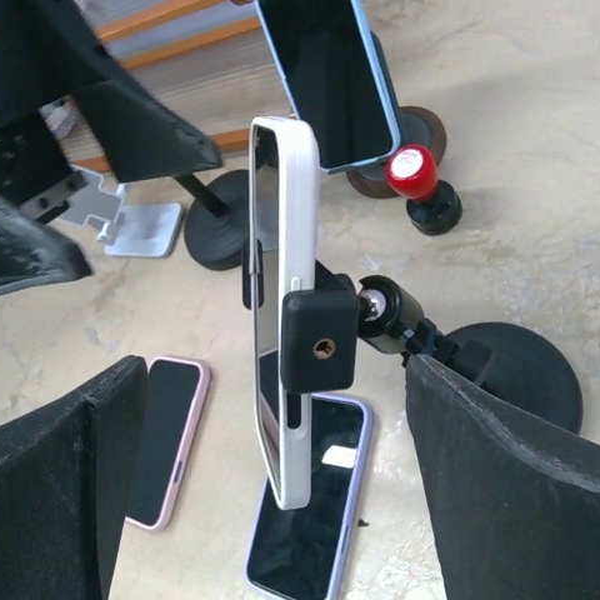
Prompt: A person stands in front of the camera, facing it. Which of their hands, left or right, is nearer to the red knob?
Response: left

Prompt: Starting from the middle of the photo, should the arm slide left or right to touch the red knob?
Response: right

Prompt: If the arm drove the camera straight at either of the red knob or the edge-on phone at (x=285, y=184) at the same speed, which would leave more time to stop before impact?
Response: the red knob

